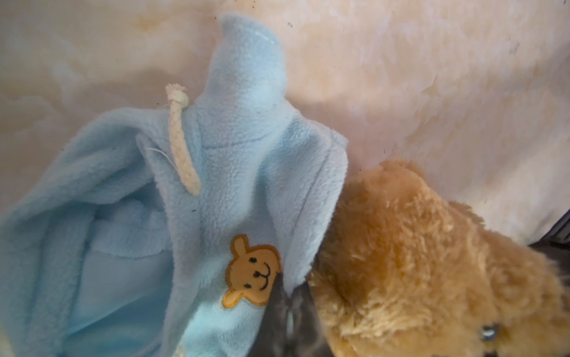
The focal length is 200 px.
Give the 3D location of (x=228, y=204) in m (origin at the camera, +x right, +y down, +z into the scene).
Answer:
(-0.026, 0.014, 0.088)

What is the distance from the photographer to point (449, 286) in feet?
0.260

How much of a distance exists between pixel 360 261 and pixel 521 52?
0.361m

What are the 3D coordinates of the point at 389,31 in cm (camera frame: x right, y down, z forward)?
(8.6, -10.9, 16.9)

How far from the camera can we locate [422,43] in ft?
0.607

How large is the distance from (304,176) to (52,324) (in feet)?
0.381

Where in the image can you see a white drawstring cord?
(182, 145)

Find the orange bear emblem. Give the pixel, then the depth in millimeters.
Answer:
(252, 274), 97 millimeters

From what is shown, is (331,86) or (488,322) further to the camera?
(331,86)

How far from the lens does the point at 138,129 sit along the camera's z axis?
0.263 ft

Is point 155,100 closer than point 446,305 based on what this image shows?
No

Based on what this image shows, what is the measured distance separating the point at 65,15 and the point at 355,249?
170 millimetres

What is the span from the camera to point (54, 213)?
7.9 cm

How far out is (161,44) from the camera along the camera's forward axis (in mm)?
110

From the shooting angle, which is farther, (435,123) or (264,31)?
(435,123)

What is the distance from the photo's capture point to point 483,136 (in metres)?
0.239

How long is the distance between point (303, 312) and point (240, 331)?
60 millimetres

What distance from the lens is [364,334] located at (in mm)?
84

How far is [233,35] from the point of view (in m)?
0.082
